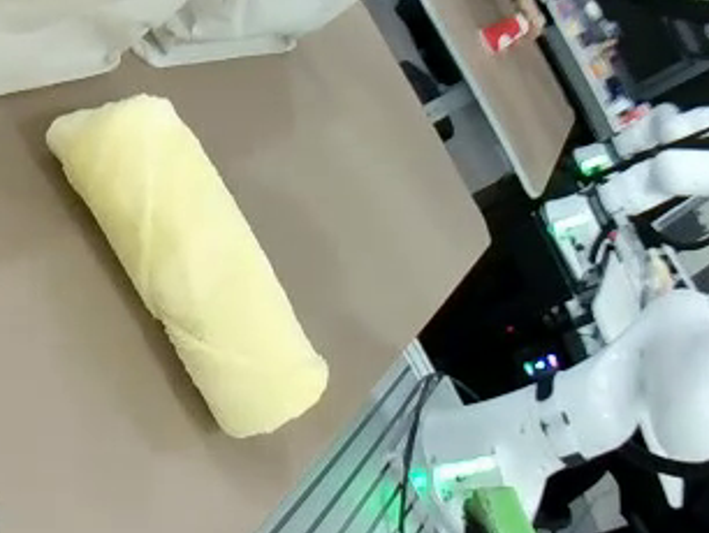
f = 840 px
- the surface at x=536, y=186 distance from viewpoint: 77.5 inches
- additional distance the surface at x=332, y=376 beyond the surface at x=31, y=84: 6.5 inches
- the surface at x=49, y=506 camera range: 15.2 inches
